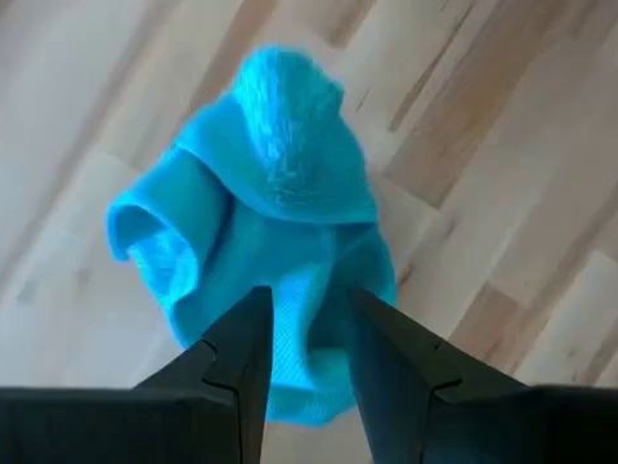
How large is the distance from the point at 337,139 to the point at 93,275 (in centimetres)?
14.9

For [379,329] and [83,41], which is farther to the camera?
[83,41]

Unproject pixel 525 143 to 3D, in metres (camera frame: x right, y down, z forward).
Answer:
(0.120, -0.049, 0.242)

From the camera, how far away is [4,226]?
21.1 cm

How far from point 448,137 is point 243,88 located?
130 millimetres

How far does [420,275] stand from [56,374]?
210mm

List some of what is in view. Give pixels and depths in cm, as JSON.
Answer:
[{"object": "lone teal towel", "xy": [262, 219], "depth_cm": 16.3}]

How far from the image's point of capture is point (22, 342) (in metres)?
0.21

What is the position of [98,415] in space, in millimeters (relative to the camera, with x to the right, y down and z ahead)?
(-17, 15, 33)

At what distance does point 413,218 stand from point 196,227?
132 mm

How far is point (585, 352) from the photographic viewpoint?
251 mm

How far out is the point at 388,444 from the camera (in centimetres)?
7.7

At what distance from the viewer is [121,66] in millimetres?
215

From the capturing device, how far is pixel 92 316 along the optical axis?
0.716 feet

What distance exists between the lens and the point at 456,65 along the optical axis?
0.774 feet

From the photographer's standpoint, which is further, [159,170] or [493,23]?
[493,23]

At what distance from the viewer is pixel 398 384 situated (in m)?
0.07

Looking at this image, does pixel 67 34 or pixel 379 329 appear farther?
pixel 67 34
